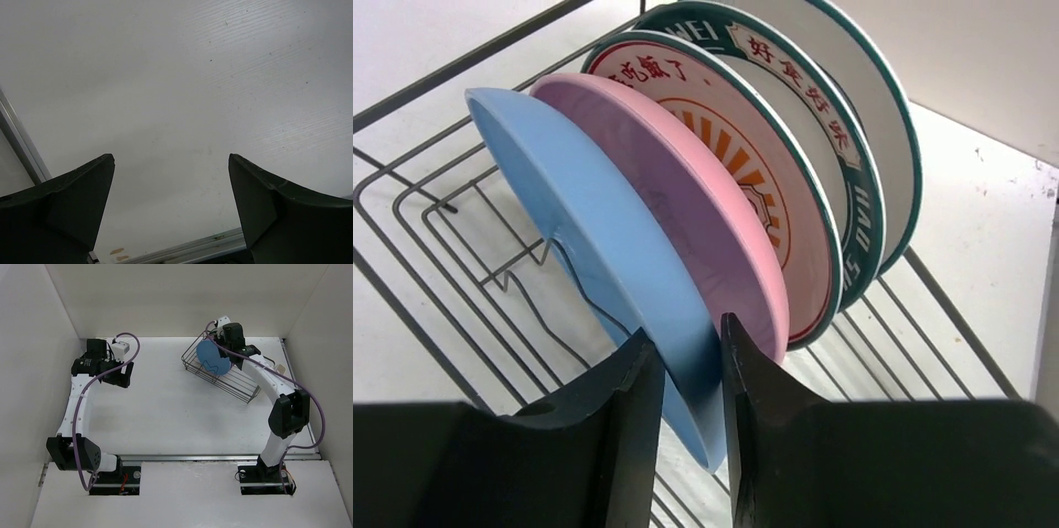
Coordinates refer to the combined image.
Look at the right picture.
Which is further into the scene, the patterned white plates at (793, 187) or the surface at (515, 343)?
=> The surface at (515, 343) is further away.
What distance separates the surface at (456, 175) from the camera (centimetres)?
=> 32.0 cm from the camera.
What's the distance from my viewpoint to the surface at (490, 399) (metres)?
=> That's 0.311 m.
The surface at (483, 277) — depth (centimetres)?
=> It's about 31.8 cm away.
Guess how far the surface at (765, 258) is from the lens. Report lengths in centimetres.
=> That's 16.5 cm.
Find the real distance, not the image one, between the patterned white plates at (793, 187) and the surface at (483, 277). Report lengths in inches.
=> ~9.6 in
